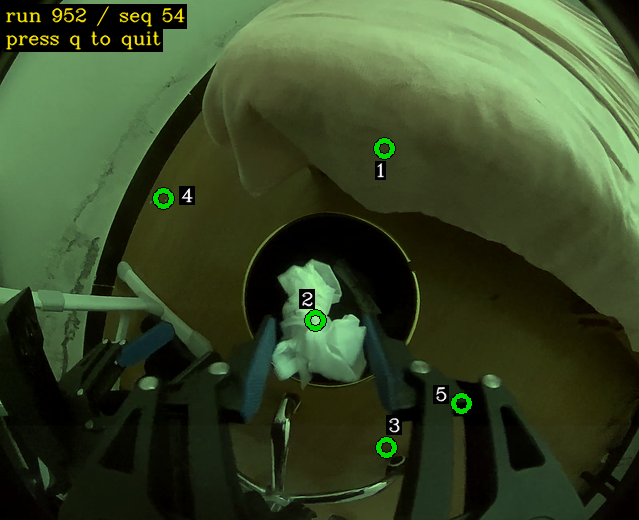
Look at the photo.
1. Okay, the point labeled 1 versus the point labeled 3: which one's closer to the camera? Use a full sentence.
Comparing the point labeled 1 and the point labeled 3, the smaller distance from the camera belongs to the point labeled 1.
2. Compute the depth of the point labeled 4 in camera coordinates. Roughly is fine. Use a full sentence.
Relative to the camera, the point labeled 4 sits at a depth of 70 cm.
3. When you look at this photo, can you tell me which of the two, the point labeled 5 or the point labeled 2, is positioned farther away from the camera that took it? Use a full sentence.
Between the point labeled 5 and the point labeled 2, the more distant from the lens is the point labeled 2.
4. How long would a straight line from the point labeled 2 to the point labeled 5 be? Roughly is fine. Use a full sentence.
A straight line from the point labeled 2 to the point labeled 5 would be 7 cm long.
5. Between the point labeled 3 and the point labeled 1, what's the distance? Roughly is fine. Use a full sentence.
In the real scene, the point labeled 3 and the point labeled 1 are separated by 65 cm, point to point.
